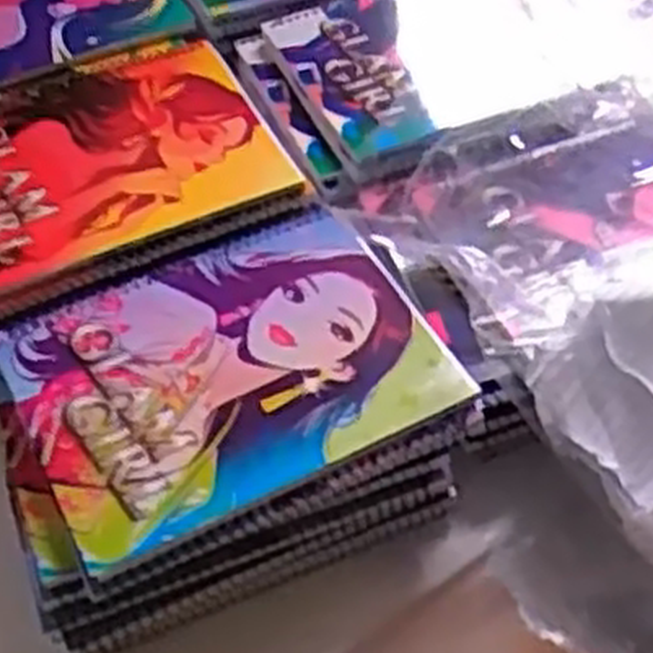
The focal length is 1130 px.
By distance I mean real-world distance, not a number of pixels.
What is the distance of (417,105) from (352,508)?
26.0cm

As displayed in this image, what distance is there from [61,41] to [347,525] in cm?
37.1

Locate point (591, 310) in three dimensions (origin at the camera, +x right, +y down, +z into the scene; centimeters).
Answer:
(12.2, -0.8, 52.2)

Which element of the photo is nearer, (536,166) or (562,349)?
(562,349)

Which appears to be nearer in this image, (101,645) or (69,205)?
(101,645)

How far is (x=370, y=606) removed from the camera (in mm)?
551

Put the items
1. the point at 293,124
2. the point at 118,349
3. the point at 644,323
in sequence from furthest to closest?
the point at 293,124, the point at 118,349, the point at 644,323

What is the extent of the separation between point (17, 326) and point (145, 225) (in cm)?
9.0

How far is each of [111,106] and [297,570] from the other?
29.6 centimetres

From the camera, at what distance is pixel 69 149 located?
652 mm

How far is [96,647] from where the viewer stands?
1.734 ft

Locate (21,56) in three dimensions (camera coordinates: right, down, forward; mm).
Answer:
(-196, -174, 713)

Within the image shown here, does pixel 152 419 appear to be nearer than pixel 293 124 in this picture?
Yes

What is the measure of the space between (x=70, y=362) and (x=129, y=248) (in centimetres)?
7.5

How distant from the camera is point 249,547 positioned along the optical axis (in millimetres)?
534

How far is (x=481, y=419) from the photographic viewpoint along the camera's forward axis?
1.840 feet

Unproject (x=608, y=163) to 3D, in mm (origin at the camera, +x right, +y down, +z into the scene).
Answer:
(156, -90, 620)

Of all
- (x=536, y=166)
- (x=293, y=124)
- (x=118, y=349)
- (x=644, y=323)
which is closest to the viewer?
(x=644, y=323)

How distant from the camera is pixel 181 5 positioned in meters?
0.744

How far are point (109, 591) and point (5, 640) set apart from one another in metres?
0.075

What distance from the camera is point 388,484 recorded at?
1.805ft

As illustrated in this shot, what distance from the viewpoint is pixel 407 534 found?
0.575m

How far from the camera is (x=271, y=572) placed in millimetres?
549
